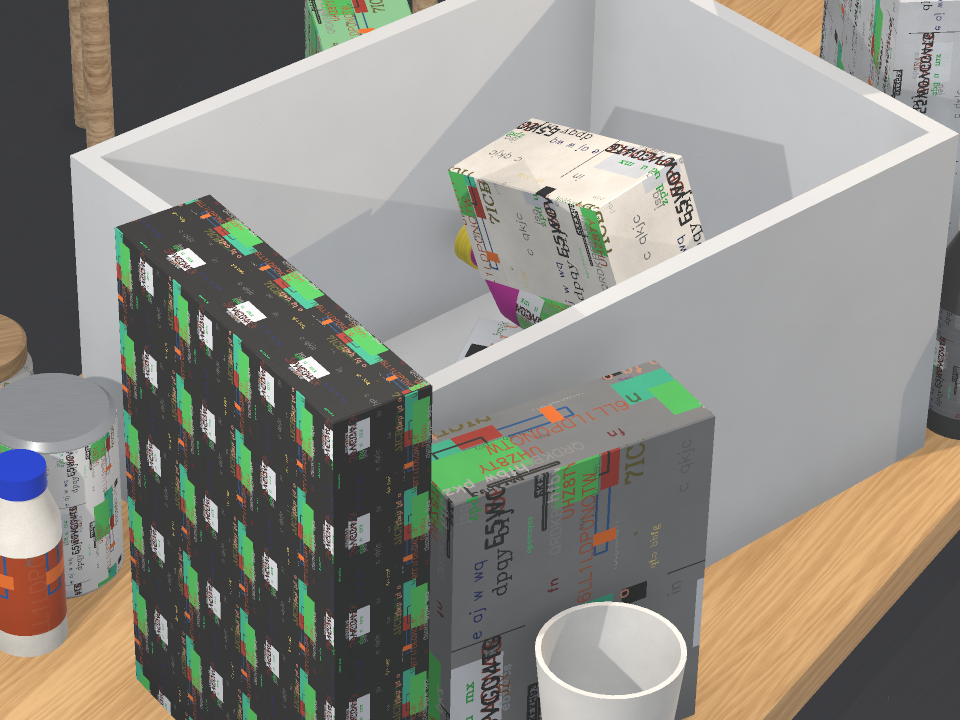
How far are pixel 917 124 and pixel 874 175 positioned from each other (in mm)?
62

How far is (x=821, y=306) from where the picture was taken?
2008 mm

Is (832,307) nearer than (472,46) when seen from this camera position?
Yes

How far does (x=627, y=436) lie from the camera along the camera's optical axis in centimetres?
181.1

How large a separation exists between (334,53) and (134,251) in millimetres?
340

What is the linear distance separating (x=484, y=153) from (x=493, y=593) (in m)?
0.388

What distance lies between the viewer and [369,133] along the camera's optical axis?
2127 mm

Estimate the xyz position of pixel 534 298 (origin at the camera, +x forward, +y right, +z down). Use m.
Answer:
(2.139, 0.033, -0.037)

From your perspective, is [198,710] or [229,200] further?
[229,200]

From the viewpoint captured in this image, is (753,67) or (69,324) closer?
(753,67)

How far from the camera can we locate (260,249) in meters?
1.774

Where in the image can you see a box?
(268,484)

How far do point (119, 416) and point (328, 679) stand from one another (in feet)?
1.167

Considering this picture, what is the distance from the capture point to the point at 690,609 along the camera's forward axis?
189.5 centimetres

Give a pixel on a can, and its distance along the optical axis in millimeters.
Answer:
(73, 466), 1960 millimeters

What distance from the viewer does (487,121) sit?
219.4 cm

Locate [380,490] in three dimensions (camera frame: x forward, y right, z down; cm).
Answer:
(169.7, -4.7, 6.2)

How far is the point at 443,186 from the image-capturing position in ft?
7.198

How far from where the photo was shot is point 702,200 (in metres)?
2.204
